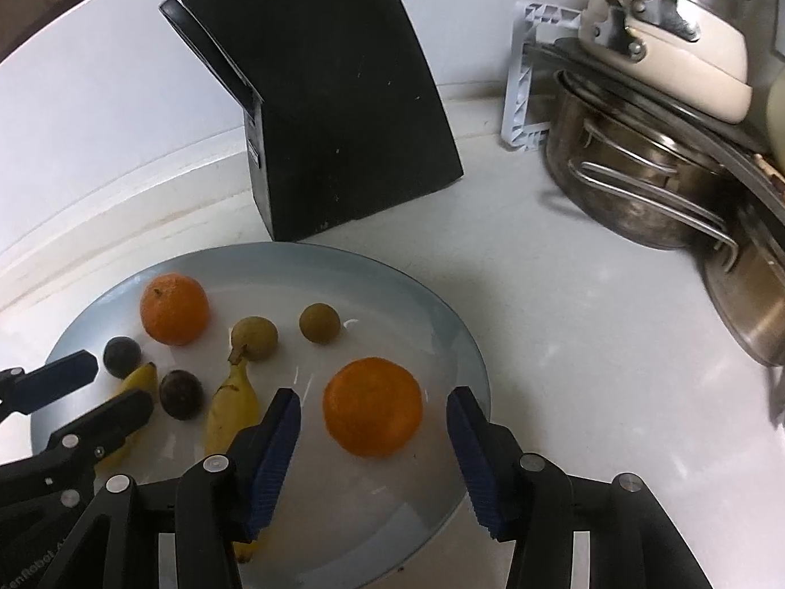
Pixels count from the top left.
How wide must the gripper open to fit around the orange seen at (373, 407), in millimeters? Roughly 45 millimeters
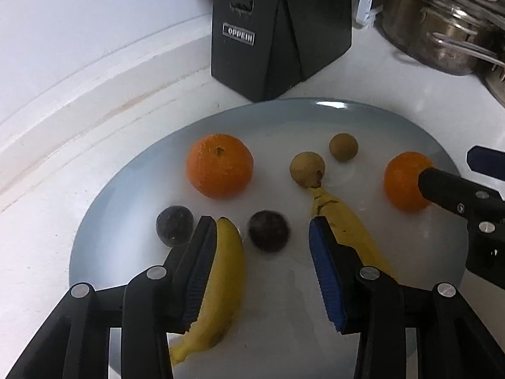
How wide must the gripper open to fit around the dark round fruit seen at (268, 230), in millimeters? Roughly 26 millimeters
